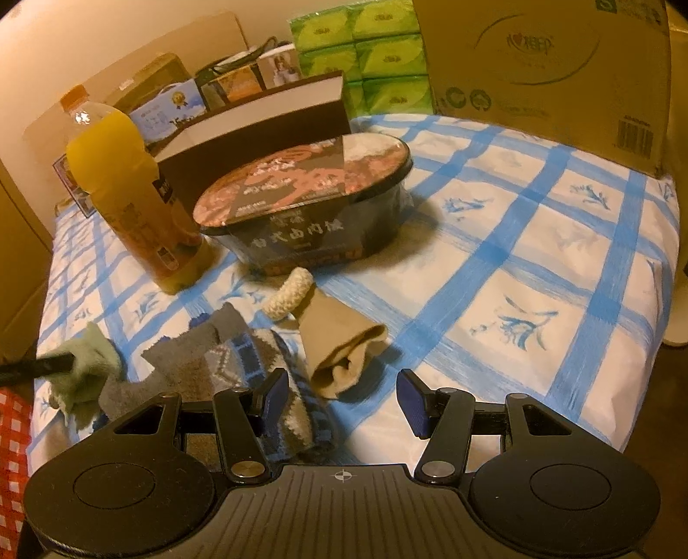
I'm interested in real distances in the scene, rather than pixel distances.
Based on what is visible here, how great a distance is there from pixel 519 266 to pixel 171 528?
0.931ft

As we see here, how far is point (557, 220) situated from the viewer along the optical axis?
0.899 ft

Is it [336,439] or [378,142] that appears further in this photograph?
[378,142]

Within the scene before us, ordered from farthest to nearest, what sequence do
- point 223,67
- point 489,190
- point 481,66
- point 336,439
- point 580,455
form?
point 223,67
point 481,66
point 489,190
point 336,439
point 580,455

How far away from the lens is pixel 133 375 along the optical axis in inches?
10.77

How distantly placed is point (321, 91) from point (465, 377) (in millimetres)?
529

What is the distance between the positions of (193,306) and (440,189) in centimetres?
30.6

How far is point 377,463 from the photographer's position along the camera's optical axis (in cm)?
17.4

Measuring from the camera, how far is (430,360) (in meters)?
0.216

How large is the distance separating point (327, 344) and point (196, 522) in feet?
0.562

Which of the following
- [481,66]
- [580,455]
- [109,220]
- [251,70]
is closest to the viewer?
[580,455]

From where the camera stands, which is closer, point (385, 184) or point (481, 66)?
point (385, 184)

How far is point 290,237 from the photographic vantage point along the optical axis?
274 millimetres

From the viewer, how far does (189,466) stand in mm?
56

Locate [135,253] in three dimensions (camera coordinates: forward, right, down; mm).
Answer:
(312, -235, -33)

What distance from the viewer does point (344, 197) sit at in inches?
9.34

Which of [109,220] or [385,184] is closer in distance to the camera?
[385,184]

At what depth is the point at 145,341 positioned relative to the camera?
12.04 inches

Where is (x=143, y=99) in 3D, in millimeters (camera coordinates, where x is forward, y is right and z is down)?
(1094, -905, -835)

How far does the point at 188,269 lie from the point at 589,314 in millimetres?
404

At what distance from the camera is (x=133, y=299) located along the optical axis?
1.207 ft

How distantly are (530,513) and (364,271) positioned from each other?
25.7 centimetres

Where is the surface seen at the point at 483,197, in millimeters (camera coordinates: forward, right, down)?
(326, 153, -92)
